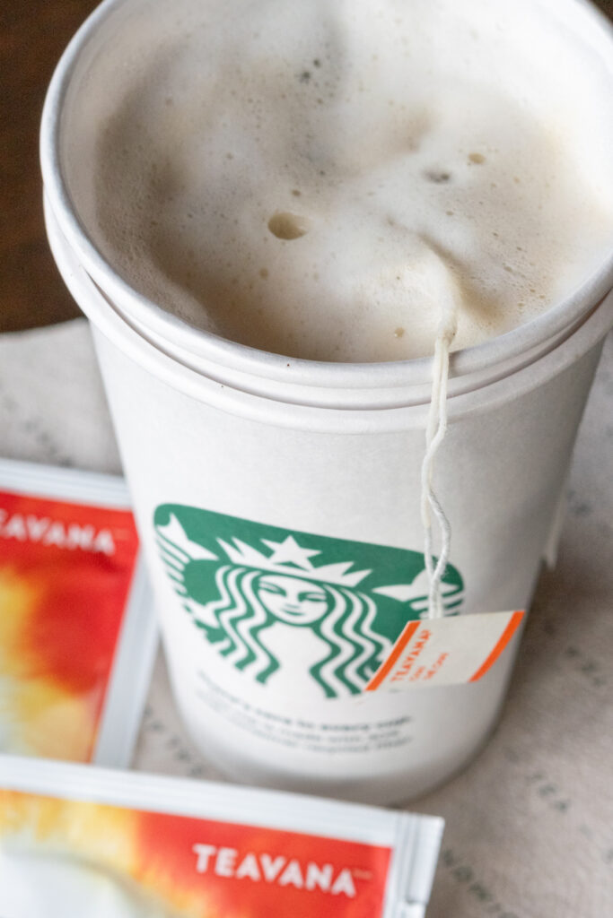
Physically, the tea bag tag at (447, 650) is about 0.032 m in length.
